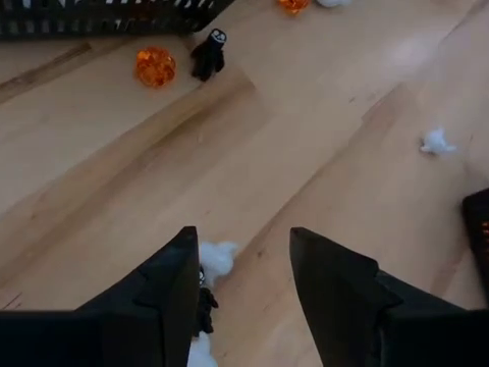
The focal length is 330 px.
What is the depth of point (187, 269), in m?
0.081
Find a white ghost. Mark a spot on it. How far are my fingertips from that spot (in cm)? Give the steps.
Where the fingertips would meet: pixel (251, 243), depth ≈ 11.0 cm
White ghost: pixel (436, 146), depth ≈ 27.8 cm
Ahead = object depth − fingertip depth = 27.8 − 11.0 = 16.8 cm
Right of the fingertips ≈ 17.3 cm
Down from the fingertips ≈ -5.3 cm
Straight-line distance = √(ahead² + right² + down²) = √(16.8² + 17.3² + (-5.3)²) = 24.7 cm
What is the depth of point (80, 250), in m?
0.158
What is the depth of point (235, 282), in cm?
18.5
